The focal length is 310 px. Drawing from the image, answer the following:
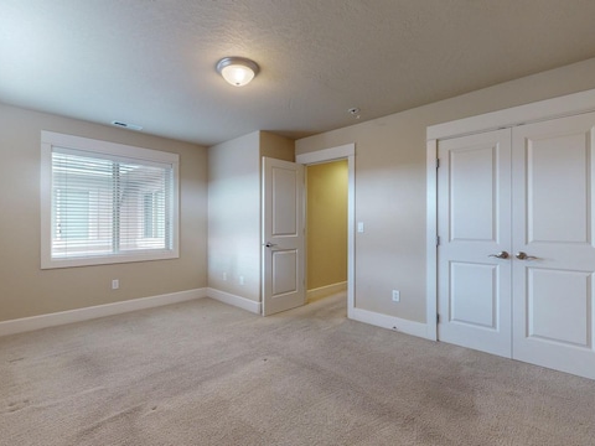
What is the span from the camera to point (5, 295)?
10.1ft

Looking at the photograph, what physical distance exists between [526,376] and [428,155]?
209 cm

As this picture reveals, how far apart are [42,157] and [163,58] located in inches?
86.4

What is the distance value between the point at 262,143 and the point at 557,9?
300cm

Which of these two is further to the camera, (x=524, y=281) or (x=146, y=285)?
(x=146, y=285)

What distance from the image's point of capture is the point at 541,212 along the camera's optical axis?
2805 mm

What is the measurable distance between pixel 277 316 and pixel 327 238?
1795 mm

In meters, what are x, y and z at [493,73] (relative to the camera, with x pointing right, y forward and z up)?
(1.62, 2.77, 1.25)

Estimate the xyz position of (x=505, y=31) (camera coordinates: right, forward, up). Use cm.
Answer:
(134, 218, 126)

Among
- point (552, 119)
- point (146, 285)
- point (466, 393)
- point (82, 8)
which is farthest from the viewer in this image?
point (146, 285)

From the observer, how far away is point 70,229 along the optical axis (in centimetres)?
360

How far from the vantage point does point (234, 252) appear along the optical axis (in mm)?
4524

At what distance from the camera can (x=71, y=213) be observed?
11.8 ft

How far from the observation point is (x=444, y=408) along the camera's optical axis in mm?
2131

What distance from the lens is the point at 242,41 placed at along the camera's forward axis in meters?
2.16

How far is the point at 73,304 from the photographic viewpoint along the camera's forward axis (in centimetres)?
356

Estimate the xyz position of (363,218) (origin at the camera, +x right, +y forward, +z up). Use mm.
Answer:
(782, 3902, 53)

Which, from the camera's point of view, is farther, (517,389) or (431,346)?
(431,346)

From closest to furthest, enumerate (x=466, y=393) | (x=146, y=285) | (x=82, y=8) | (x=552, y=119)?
(x=82, y=8)
(x=466, y=393)
(x=552, y=119)
(x=146, y=285)

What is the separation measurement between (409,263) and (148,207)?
3558mm

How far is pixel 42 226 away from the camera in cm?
333

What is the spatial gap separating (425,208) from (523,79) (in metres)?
1.35

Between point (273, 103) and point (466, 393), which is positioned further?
point (273, 103)
